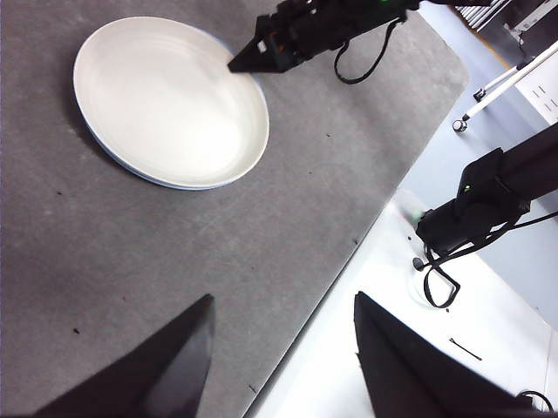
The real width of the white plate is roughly 21.1 cm.
